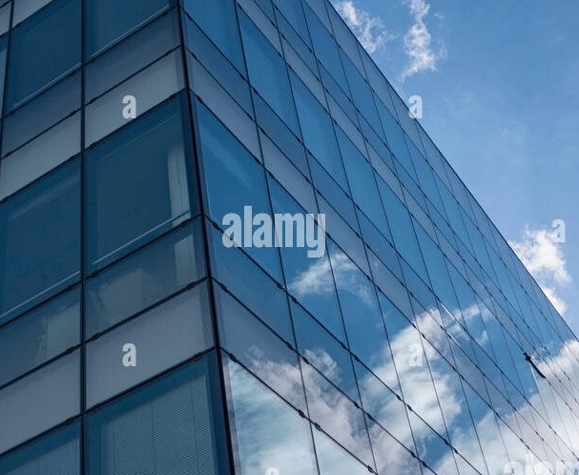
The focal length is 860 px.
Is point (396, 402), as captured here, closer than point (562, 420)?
Yes

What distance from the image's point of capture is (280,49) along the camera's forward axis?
18688mm

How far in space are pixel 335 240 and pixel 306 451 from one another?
5805 mm

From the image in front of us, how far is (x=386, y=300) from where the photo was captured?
17.2 metres

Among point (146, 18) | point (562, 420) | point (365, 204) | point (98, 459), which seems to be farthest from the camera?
point (562, 420)

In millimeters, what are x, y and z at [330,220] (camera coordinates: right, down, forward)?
(774, -308, 16329)

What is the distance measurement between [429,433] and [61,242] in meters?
7.65

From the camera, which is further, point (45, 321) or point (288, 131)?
point (288, 131)

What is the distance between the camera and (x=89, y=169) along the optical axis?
13.2m

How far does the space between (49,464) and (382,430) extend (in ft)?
18.5

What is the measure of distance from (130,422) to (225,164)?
14.6ft

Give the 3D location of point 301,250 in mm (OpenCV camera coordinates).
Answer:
(203, 217, 14175)

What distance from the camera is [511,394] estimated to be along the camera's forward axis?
23.9 meters

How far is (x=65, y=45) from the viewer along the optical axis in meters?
15.6

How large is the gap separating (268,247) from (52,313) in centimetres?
330

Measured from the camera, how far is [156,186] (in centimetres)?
1210

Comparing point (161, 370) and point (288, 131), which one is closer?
point (161, 370)

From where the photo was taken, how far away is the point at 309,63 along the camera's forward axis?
20.4m

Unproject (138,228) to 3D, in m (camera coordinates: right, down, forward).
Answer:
(-2.07, -0.12, 11.82)

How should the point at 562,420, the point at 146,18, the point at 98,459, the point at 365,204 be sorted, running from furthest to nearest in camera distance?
the point at 562,420, the point at 365,204, the point at 146,18, the point at 98,459

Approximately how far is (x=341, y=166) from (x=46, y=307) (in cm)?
865

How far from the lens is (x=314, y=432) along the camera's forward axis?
37.5 ft

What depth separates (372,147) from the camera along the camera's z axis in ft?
73.4
